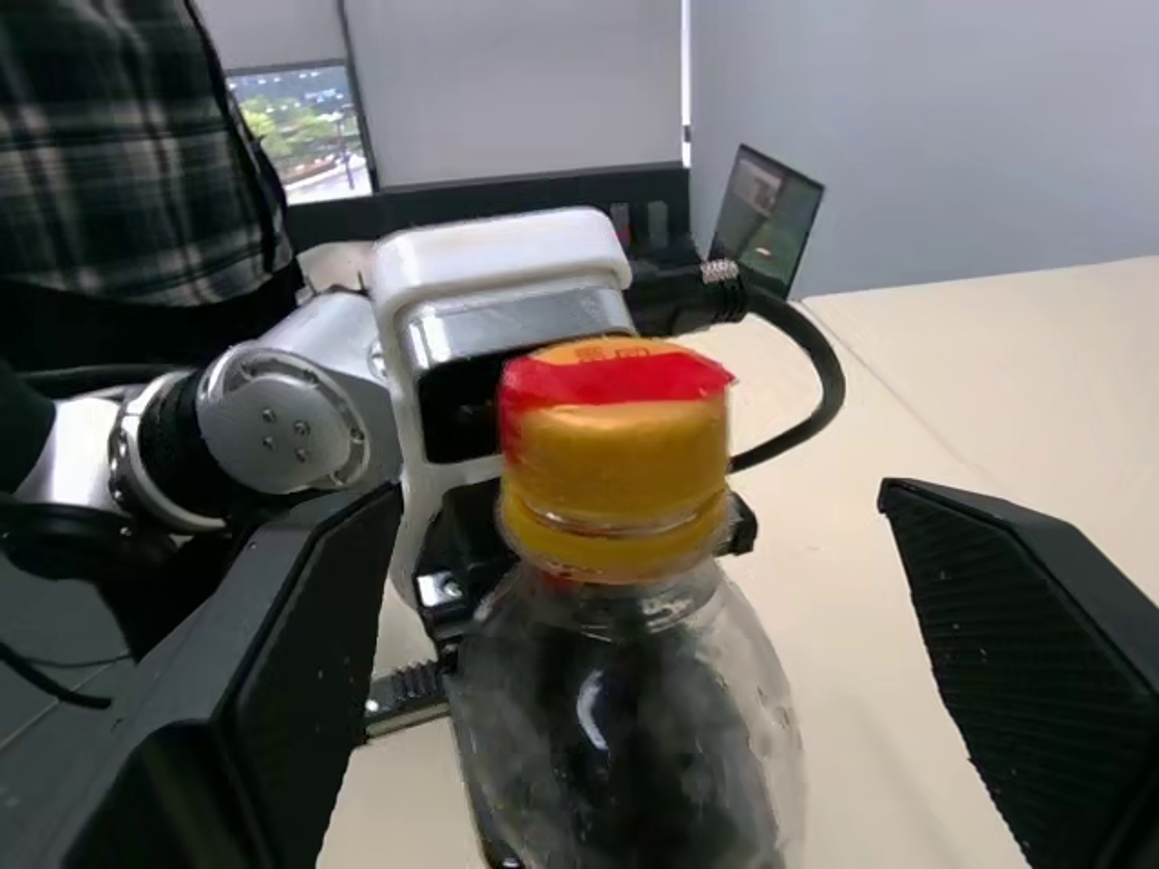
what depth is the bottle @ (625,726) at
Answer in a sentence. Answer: As far as I can tell, the bottle @ (625,726) is 9.1 centimeters from the camera.
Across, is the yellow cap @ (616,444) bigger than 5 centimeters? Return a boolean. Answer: false
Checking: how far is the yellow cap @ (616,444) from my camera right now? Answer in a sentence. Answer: The camera is separated from the yellow cap @ (616,444) by 7.1 centimeters.
